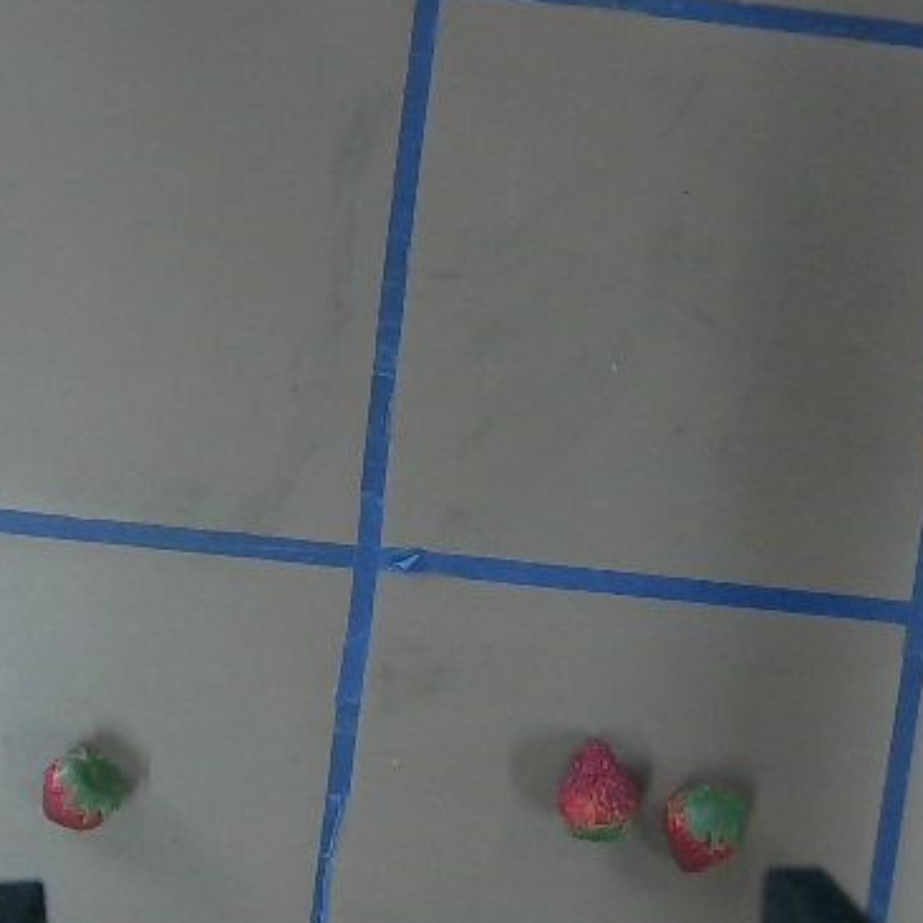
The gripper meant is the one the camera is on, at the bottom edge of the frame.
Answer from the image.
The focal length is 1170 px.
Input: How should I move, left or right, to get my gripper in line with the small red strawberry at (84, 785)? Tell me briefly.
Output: left
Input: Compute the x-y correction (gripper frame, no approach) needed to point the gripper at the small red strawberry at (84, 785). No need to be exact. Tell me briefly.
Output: It's 0.10 metres to the left and 0.10 metres down.
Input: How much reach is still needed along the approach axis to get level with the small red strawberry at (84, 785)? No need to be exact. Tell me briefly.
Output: Around 0.30 metres to go.
